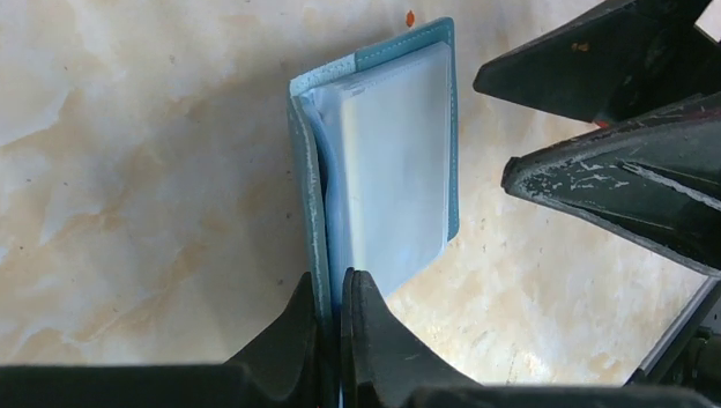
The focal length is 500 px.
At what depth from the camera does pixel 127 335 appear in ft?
0.520

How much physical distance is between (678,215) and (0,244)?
21.9 cm

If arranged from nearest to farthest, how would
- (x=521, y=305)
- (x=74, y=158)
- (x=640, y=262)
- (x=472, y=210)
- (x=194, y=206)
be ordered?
(x=74, y=158)
(x=194, y=206)
(x=472, y=210)
(x=521, y=305)
(x=640, y=262)

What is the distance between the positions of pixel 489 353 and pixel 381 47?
0.186 m

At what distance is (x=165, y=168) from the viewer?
0.535 ft

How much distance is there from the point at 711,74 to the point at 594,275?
0.183m

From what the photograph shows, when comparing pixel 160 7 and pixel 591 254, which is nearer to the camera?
pixel 160 7

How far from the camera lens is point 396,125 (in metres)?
0.183

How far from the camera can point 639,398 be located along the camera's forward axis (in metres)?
0.033

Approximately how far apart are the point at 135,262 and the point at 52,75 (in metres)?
0.061

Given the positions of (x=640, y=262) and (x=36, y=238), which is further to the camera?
(x=640, y=262)

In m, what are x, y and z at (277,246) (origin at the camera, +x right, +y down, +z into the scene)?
(-0.032, 0.017, 0.192)

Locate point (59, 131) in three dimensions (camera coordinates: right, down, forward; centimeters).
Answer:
(-8.9, -2.1, 14.3)

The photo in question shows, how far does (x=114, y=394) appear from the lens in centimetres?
3.2

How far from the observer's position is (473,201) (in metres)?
0.264

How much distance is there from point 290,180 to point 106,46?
0.077 metres

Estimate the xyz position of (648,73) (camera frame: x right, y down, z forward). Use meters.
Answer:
(0.126, -0.057, 0.224)

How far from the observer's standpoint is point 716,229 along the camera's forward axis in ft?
0.581

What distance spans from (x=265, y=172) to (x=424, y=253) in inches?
3.18

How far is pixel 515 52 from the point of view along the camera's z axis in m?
0.217

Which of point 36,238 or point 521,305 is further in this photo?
point 521,305

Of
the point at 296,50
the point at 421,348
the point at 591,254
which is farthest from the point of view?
the point at 591,254

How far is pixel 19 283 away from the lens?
0.454ft
